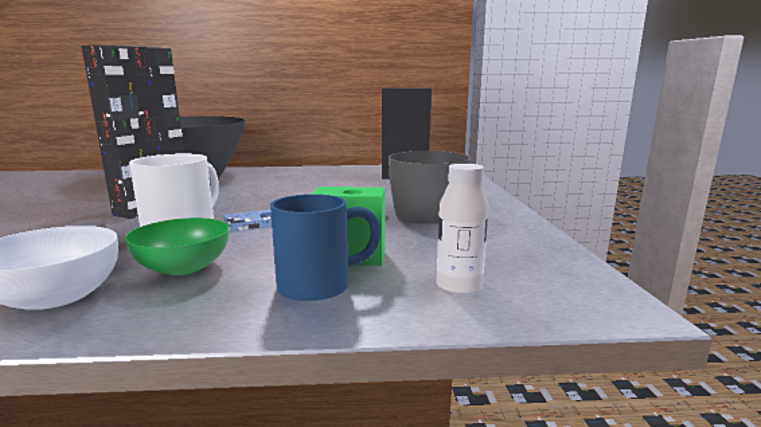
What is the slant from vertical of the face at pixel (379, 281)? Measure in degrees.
around 90 deg

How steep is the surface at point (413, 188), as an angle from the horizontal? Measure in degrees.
around 84 deg

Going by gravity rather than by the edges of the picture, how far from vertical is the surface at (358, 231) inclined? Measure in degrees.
around 0 deg

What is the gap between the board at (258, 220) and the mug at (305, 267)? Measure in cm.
around 17 centimetres

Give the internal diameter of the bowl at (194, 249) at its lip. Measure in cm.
around 10 centimetres

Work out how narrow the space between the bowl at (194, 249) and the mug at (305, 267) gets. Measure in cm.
around 6 centimetres

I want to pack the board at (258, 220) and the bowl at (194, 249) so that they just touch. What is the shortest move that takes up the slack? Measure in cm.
around 8 centimetres

